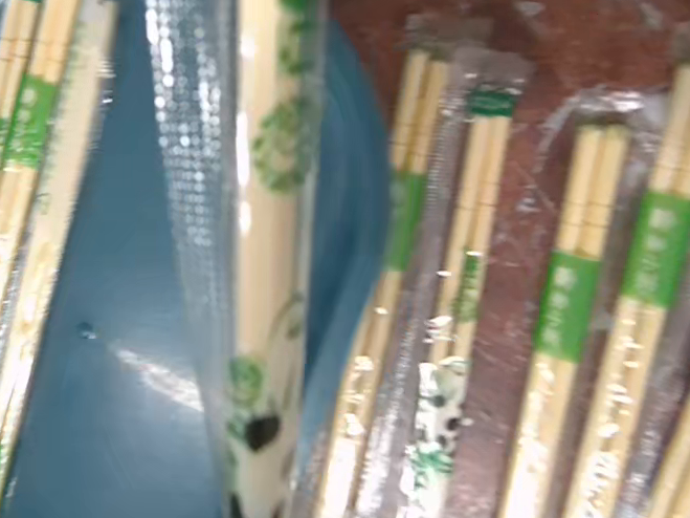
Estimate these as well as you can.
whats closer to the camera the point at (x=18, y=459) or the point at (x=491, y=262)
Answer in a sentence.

The point at (x=491, y=262) is nearer the lens.

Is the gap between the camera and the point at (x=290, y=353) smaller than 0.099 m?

Yes

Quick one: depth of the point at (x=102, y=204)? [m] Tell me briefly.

0.218 m or so.

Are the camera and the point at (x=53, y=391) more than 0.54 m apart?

No

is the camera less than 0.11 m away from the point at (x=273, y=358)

Yes

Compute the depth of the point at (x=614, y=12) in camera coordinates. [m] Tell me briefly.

0.190 m or so.

